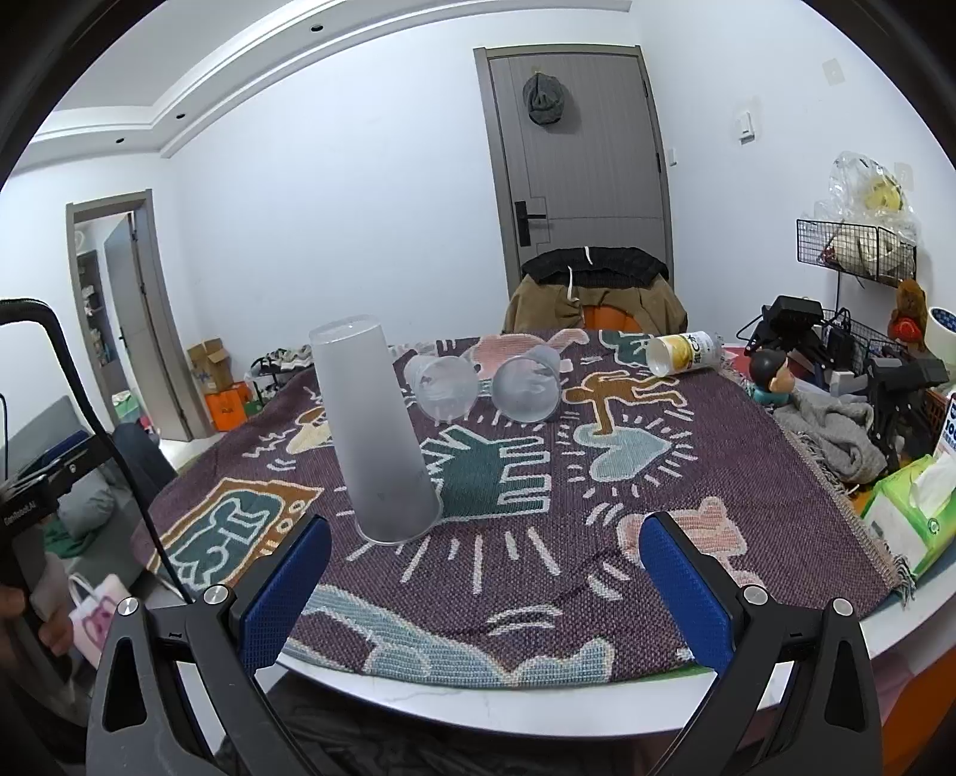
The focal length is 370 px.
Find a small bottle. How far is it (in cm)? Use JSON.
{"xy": [672, 354], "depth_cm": 49.1}
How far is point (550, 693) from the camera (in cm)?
17.2
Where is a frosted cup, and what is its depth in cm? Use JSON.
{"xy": [396, 505], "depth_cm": 29.1}
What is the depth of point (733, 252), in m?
1.012
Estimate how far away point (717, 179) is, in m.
0.963
